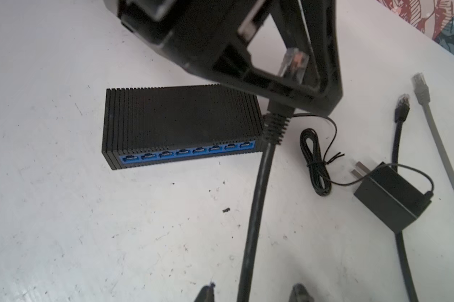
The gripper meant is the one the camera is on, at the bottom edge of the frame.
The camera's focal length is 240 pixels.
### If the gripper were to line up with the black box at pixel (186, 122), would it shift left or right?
left

